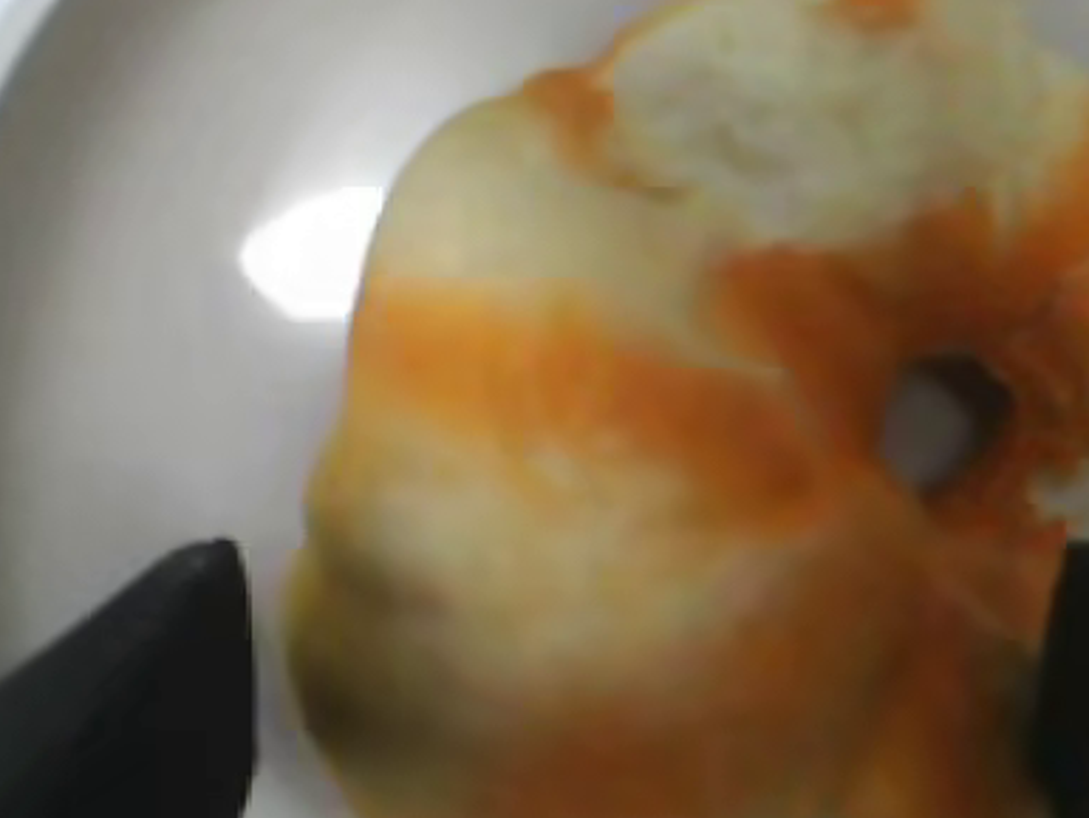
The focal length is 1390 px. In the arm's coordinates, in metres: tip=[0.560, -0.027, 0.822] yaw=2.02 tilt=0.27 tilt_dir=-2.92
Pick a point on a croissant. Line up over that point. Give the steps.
Croissant: pixel (784, 465)
Going straight down, the gripper lands at: (640, 643)
Offset right in the picture ≈ 0.013 m
Offset up in the picture ≈ 0.015 m
Picture right, in the arm's axes = (cos(yaw), sin(yaw)) = (cos(2.02), sin(2.02)) = (-0.434, 0.901)
Picture up, in the arm's axes = (-sin(yaw), cos(yaw)) = (-0.901, -0.434)
Move = offset right × picture right + offset up × picture up = 0.013 × (-0.434, 0.901) + 0.015 × (-0.901, -0.434) = (-0.019, 0.005) m
New position = tip + move = (0.560, -0.027) + (-0.019, 0.005) = (0.541, -0.022) m
Length of the move = √((-0.019)² + 0.005²) = 0.01965 m
Lined up before moving (within 0.02 m)? 0.01965 < 0.02, so yes
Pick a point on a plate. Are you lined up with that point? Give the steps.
Plate: pixel (108, 210)
Going straight down, the gripper lands at: (640, 643)
Offset right in the picture ≈ -0.053 m
Offset up in the picture ≈ 0.035 m
Picture right, in the arm's axes = (cos(yaw), sin(yaw)) = (cos(2.02), sin(2.02)) = (-0.434, 0.901)
Picture up, in the arm's axes = (-sin(yaw), cos(yaw)) = (-0.901, -0.434)
Move = offset right × picture right + offset up × picture up = -0.053 × (-0.434, 0.901) + 0.035 × (-0.901, -0.434) = (-0.009, -0.063) m
New position = tip + move = (0.560, -0.027) + (-0.009, -0.063) = (0.551, -0.090) m
Length of the move = √((-0.009)² + (-0.063)²) = 0.064 m
Lined up (within 0.02 m)? 0.064 ≥ 0.02, so no
